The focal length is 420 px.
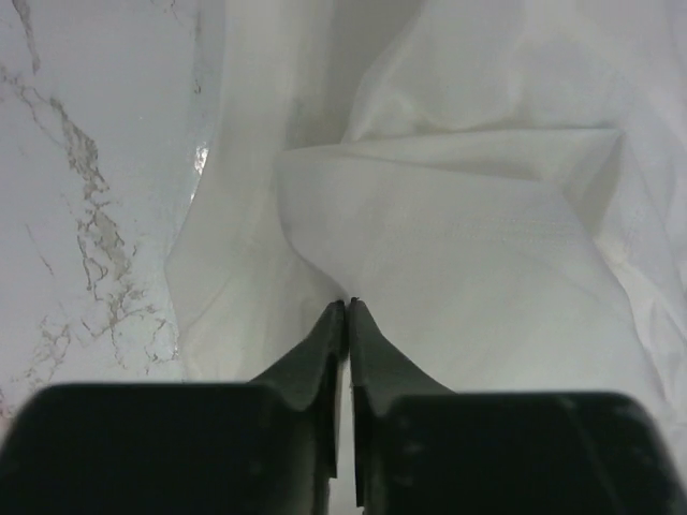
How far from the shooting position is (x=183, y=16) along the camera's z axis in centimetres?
14.2

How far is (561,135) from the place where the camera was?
16.2cm

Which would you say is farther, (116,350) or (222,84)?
(116,350)

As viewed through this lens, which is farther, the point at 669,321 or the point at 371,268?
the point at 669,321

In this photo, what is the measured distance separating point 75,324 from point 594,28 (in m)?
0.236

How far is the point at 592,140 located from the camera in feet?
0.539

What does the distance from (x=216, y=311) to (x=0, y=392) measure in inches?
3.89

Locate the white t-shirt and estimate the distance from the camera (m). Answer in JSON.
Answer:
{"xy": [462, 237], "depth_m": 0.164}

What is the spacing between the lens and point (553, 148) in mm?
163

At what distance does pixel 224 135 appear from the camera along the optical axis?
156 millimetres

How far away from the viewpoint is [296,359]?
0.303 feet

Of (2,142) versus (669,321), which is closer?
(2,142)

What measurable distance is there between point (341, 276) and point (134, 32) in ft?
0.369

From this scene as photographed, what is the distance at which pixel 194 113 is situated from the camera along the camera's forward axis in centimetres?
15.3

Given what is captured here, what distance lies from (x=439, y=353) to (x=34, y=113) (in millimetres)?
180

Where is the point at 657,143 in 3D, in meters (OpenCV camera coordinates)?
(0.129, -0.049, 0.175)

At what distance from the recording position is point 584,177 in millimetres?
167

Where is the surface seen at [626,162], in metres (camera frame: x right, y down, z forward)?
(0.111, -0.039, 0.168)
